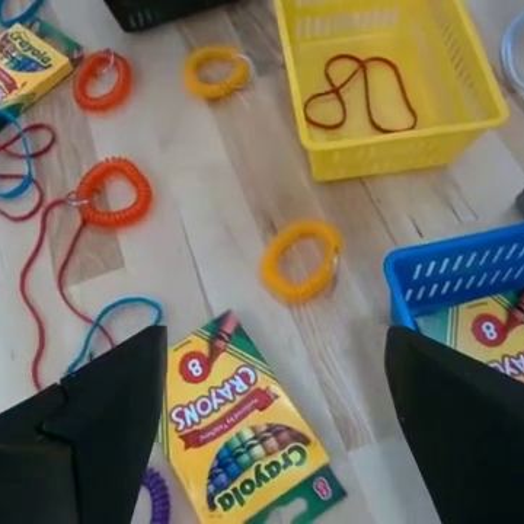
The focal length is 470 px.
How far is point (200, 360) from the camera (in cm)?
26.5
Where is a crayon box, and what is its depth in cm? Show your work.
Position in the image: (239, 428)
Endpoints: (177, 474), (291, 402)
Size in the image = √((291 - 177)² + (474 - 402)²) = 135 px
Actual size ≈ 7.0 cm
Depth = focal length × actual size / size in the image = 470 × 7.0 / 135 = 24.4 cm
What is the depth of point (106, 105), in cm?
35.7
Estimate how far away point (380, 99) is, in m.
0.336
